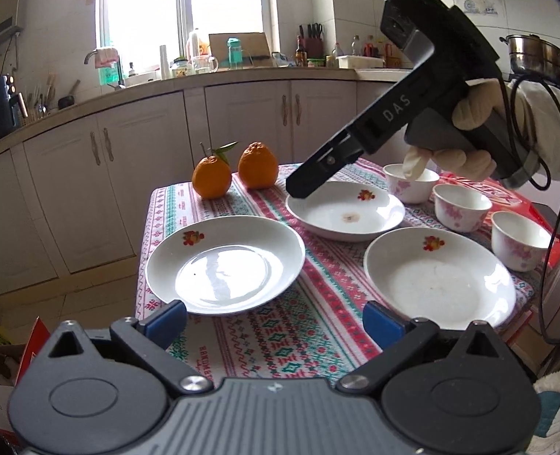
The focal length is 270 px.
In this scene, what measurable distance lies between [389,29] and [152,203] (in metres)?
0.521

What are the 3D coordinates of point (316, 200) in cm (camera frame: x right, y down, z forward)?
(6.3, -4.7, 46.5)

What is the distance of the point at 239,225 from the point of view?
37.3 cm

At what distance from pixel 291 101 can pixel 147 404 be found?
1.282 metres

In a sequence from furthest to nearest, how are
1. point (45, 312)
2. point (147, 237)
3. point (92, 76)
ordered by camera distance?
point (92, 76)
point (45, 312)
point (147, 237)

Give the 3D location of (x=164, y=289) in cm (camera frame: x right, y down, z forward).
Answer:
(-12.3, 6.5, 26.9)

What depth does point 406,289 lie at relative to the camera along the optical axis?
0.278 meters

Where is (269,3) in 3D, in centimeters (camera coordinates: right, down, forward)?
(-6.3, -147.7, 135.2)

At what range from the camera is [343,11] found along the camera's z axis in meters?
1.246

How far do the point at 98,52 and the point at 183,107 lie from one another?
2.077 ft

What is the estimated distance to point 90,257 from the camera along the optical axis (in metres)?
1.079

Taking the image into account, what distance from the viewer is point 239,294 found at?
282 mm

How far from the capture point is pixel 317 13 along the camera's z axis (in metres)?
1.371

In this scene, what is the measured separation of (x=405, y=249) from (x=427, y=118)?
0.630 ft

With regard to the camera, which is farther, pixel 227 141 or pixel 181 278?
pixel 227 141

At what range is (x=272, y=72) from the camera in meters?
1.040

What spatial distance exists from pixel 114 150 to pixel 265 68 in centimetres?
71.5

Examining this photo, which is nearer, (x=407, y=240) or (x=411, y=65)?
(x=407, y=240)

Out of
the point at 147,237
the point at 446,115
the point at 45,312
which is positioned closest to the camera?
the point at 446,115

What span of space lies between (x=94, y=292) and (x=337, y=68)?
162.0 centimetres

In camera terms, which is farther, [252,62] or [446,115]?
[252,62]

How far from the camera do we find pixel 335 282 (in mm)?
302

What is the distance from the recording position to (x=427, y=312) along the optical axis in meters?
0.244
